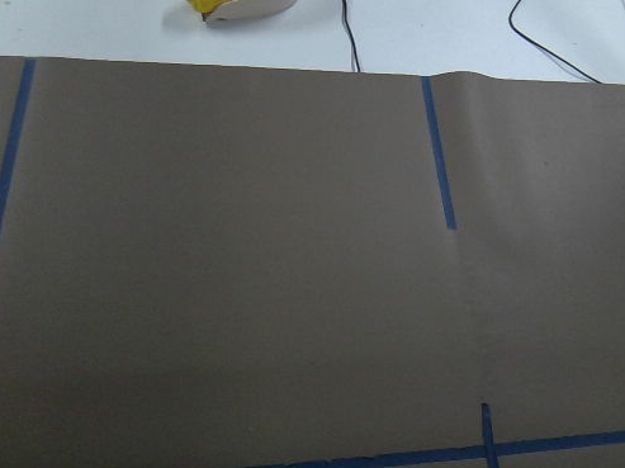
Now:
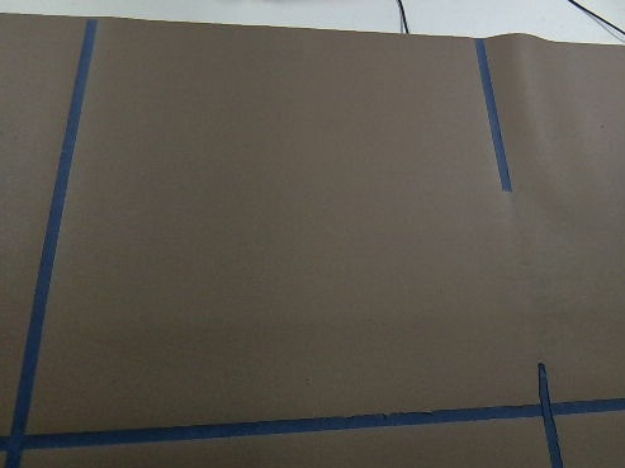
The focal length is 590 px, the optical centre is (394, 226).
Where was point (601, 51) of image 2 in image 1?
[546, 88]
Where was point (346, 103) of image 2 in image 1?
[292, 142]
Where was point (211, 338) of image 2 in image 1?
[147, 387]
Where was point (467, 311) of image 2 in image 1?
[411, 352]
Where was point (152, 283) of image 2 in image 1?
[87, 331]
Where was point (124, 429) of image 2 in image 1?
out of view
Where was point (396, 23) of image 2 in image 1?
[347, 57]
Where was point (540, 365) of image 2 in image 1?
[484, 405]
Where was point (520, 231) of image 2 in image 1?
[465, 269]
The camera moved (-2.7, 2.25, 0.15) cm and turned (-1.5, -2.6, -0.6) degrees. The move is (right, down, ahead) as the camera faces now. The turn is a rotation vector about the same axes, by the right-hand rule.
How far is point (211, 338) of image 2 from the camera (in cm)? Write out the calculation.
In image 1: (147, 387)
Lens distortion: small
Corrected for the turn = (147, 387) rotated by (1.5, 2.6, 0.6) degrees = (178, 365)
Parallax in x = 178 - 211 = -33 px
Pixels from centre = 178 - 394 = -216 px
Depth = (focal length * move right - pixels from centre * move ahead) / parallax = (590 * (-2.7) - (-216) * 0.15) / (-33) = (-1593 - (-32.4)) / (-33) = -1560.6 / (-33) = 47.3 cm
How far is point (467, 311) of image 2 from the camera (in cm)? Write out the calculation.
In image 1: (411, 352)
Lens distortion: small
Corrected for the turn = (411, 352) rotated by (1.5, 2.6, 0.6) degrees = (436, 337)
Parallax in x = 436 - 467 = -31 px
Pixels from centre = 436 - 394 = 42 px
Depth = (focal length * move right - pixels from centre * move ahead) / parallax = (590 * (-2.7) - 42 * 0.15) / (-31) = (-1593 - 6.3) / (-31) = -1599.3 / (-31) = 51.6 cm
